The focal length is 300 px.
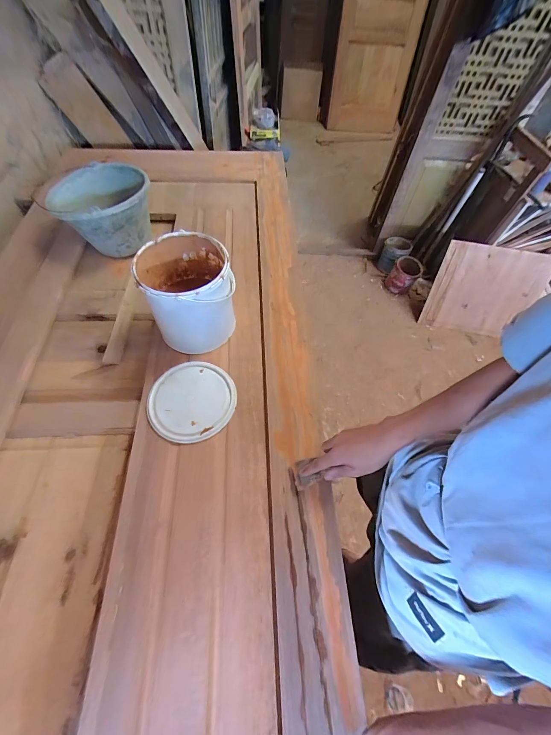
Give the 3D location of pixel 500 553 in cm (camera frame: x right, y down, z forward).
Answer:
(19.2, 15.9, 25.3)

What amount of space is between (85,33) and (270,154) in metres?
0.901

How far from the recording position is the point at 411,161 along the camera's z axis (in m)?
1.843

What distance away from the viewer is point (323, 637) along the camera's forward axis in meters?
0.425

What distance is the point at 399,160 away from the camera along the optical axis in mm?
1978

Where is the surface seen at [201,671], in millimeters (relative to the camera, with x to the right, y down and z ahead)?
(-100, 414, 404)

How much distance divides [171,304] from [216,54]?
77.68 inches

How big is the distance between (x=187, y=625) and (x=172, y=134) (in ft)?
6.085

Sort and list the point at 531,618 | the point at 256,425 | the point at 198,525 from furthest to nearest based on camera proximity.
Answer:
the point at 256,425, the point at 198,525, the point at 531,618

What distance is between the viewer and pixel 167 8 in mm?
1276

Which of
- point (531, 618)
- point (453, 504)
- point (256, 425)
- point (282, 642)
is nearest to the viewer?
point (531, 618)

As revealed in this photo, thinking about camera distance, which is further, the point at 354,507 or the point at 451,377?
the point at 451,377

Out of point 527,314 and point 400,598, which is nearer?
point 527,314

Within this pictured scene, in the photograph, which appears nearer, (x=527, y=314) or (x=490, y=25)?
(x=527, y=314)

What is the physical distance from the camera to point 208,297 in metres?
0.545

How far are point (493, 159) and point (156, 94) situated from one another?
6.039 ft

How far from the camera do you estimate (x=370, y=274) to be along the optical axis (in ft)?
7.673

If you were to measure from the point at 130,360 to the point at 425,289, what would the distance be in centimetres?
218.4

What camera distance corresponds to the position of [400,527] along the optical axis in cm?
44.1

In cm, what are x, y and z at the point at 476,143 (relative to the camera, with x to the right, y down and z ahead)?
(118.8, -132.2, 175.2)

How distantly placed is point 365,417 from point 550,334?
1310 millimetres

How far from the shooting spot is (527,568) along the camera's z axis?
227 millimetres

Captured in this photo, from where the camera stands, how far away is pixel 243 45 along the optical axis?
1729 mm
